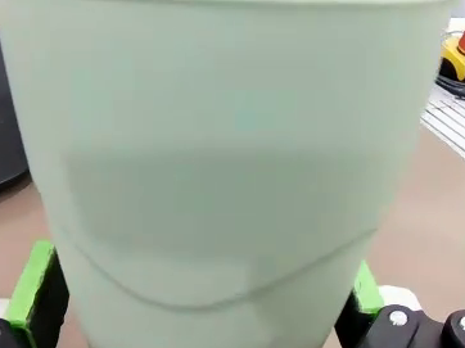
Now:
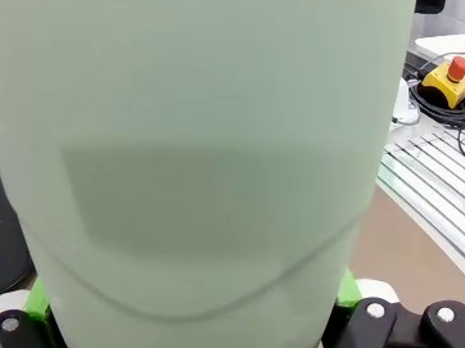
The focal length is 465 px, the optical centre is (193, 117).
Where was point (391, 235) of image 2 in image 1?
[433, 159]
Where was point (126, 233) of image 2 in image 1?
moved
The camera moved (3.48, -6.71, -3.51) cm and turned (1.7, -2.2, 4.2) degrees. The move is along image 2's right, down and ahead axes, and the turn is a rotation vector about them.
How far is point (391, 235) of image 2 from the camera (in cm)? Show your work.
Match in image 1: (433, 159)
Lens distortion: too large to triangulate
Depth: about 34.3 cm
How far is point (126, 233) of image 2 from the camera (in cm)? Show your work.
Match in image 1: it moved, so can't triangulate
Depth: about 6.5 cm
